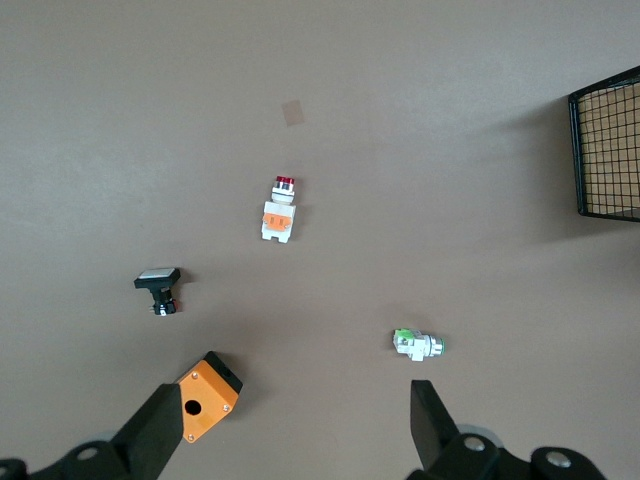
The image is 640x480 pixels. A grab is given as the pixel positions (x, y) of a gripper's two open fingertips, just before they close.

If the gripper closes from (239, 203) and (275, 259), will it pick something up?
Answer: No

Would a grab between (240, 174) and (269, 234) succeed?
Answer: No

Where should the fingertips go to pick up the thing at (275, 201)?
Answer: [[259, 205], [303, 212]]

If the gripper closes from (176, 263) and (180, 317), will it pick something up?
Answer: Yes

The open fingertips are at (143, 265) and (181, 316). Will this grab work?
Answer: Yes

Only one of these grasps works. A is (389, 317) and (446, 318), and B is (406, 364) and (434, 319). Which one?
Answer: B

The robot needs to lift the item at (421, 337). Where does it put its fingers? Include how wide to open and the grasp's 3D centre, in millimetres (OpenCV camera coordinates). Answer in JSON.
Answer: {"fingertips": [[407, 360], [431, 322]], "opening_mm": 65, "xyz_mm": [133, 135, 534]}

